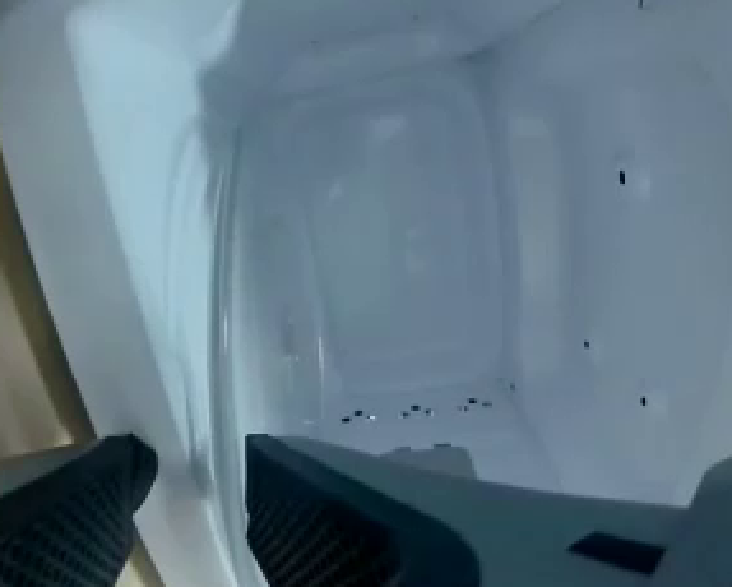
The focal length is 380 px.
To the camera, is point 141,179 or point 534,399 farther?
point 534,399

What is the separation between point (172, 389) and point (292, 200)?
0.816 feet

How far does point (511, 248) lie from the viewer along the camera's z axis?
33.5 centimetres

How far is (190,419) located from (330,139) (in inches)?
10.20

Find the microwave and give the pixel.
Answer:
(570, 241)

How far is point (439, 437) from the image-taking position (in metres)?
0.330

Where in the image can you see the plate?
(215, 271)

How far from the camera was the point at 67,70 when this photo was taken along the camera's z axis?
5.3 centimetres

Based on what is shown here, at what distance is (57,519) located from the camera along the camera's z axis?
0.050 m

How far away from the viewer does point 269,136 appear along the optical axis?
0.277 metres

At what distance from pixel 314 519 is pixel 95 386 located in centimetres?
6.0

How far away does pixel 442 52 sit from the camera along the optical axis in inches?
10.81

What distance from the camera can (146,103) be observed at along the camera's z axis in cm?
8.5

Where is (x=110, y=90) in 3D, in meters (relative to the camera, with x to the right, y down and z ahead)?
(-0.054, -0.047, 0.066)

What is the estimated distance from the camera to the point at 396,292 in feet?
1.169

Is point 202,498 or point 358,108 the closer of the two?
point 202,498

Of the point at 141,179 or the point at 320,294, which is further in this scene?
the point at 320,294

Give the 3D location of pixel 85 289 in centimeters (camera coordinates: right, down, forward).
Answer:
(-6.1, 0.0, 7.0)

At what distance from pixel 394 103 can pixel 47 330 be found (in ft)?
0.967
